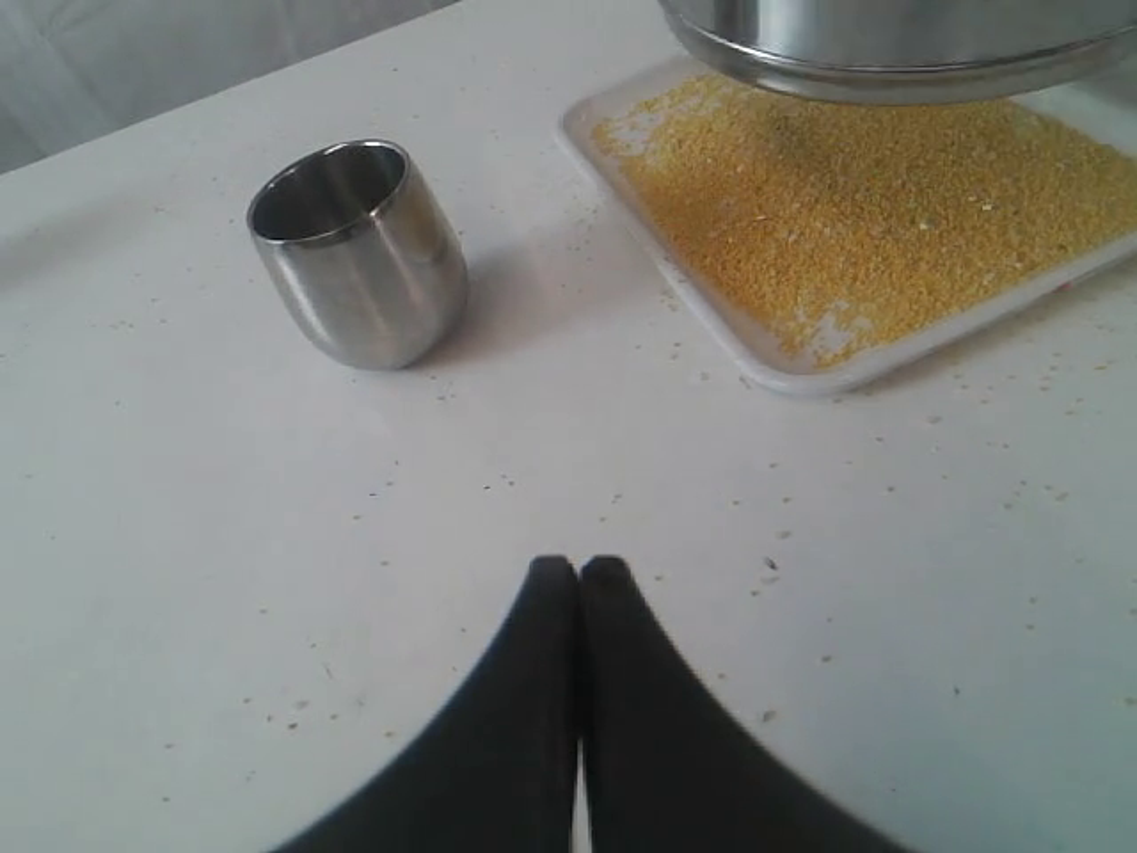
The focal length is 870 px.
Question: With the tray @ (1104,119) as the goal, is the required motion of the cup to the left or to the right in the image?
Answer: Right

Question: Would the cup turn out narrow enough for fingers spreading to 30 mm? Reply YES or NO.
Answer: NO

